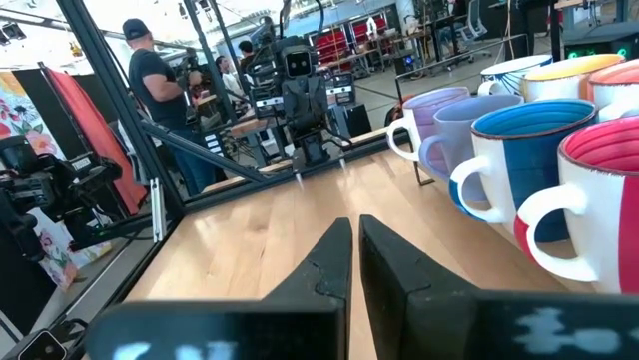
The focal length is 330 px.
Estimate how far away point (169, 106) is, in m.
2.02
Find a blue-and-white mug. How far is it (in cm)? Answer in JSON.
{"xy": [502, 76], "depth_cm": 42.2}
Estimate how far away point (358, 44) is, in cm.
496.4
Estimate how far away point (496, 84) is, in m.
0.42
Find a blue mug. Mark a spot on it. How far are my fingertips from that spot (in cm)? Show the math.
Where the fingertips would meet: at (350, 236), depth ≈ 10.9 cm
Blue mug: at (533, 123), depth ≈ 29.3 cm
Ahead = object depth − fingertip depth = 29.3 − 10.9 = 18.4 cm
Right of the fingertips ≈ 18.4 cm
Down from the fingertips ≈ -7.0 cm
Straight-line distance = √(ahead² + right² + down²) = √(18.4² + 18.4² + (-7.0)²) = 26.9 cm
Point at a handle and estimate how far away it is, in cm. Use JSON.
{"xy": [564, 196], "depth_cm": 17.8}
